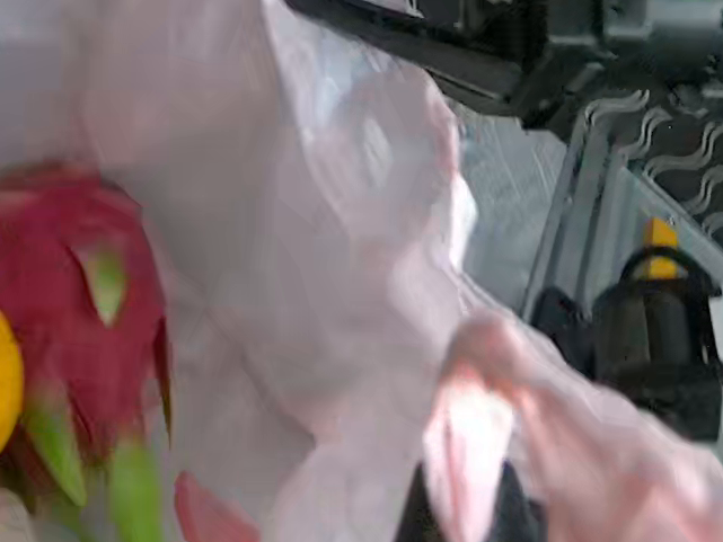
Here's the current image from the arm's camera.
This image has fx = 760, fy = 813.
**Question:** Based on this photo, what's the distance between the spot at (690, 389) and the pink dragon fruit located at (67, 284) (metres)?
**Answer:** 0.30

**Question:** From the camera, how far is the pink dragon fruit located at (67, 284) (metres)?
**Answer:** 0.28

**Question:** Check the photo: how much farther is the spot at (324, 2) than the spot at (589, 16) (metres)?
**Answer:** 0.04

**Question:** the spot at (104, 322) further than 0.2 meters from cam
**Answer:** Yes.

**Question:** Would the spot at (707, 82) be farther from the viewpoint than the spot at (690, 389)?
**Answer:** No.

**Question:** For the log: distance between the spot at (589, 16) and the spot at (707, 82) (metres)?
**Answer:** 0.06

